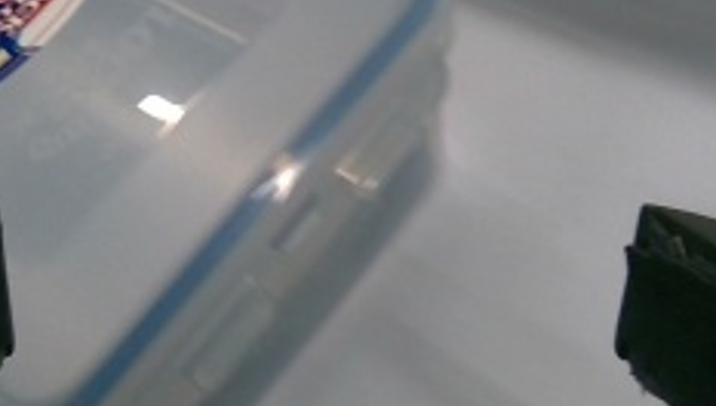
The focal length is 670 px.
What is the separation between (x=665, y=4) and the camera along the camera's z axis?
20.0 centimetres

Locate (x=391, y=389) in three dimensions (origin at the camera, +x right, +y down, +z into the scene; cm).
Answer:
(0.8, 4.5, 16.5)

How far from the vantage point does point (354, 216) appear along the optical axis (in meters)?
0.184

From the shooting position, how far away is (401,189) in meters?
0.188

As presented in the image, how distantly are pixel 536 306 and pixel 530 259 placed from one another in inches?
0.47

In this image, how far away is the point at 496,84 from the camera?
0.198m

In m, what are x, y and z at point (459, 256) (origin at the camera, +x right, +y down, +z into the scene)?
(0.025, 0.014, 0.176)

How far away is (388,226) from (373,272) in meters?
0.014

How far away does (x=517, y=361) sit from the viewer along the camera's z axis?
0.163 meters

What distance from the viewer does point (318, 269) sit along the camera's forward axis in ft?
0.592

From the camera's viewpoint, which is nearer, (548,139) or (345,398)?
(345,398)

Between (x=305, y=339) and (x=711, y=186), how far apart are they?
0.105 m

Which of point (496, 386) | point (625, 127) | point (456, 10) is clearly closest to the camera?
point (496, 386)

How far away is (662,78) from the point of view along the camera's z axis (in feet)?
0.622

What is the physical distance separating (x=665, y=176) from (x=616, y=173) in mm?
11

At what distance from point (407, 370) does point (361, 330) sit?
15 mm

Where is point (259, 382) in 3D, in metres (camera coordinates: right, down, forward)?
(-0.025, 0.046, 0.170)

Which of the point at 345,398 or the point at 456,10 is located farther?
the point at 456,10

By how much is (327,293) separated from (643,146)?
8.9cm

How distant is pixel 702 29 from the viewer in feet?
0.636

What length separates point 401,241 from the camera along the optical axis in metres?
0.181

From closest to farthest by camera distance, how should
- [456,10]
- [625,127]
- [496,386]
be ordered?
[496,386]
[625,127]
[456,10]
